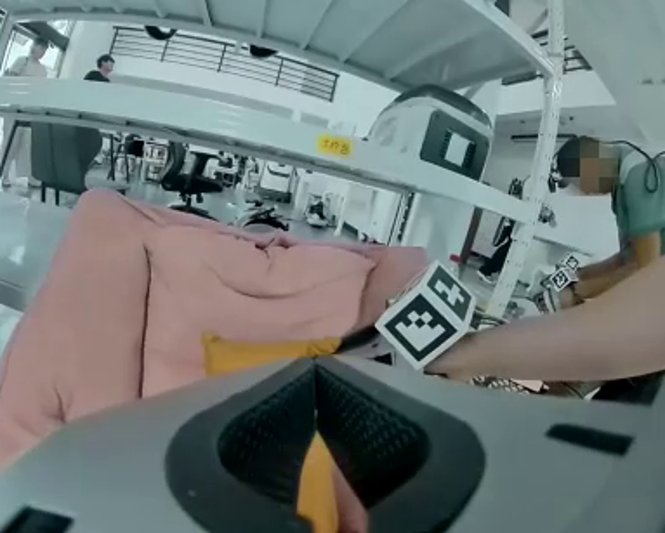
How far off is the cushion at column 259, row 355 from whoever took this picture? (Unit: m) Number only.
0.331

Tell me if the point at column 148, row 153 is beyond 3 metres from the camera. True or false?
true

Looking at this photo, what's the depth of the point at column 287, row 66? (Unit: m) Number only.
4.188

